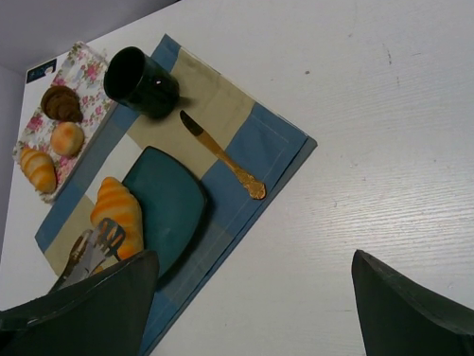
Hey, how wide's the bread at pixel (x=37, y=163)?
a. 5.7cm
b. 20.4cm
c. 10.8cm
a.
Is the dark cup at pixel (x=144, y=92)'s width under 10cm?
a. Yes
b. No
a.
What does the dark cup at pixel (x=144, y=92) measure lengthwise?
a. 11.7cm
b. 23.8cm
a.
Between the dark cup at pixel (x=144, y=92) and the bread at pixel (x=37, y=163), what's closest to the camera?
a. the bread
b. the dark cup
b.
